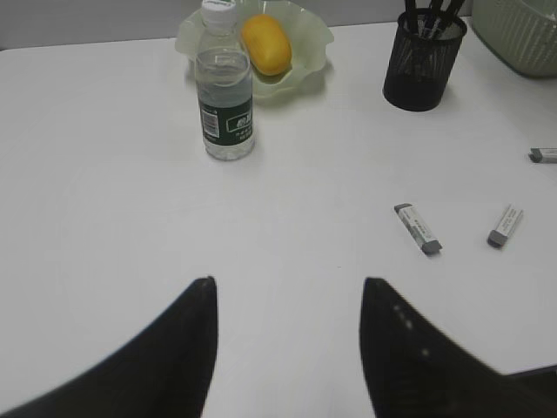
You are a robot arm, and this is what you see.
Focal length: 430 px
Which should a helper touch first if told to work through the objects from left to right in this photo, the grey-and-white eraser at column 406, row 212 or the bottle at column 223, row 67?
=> The bottle.
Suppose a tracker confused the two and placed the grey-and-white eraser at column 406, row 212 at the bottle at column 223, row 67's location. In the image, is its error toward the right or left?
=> Left.
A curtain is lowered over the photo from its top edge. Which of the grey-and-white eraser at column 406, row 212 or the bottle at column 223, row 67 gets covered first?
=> The bottle.
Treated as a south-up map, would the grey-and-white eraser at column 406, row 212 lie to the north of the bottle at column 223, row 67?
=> Yes.
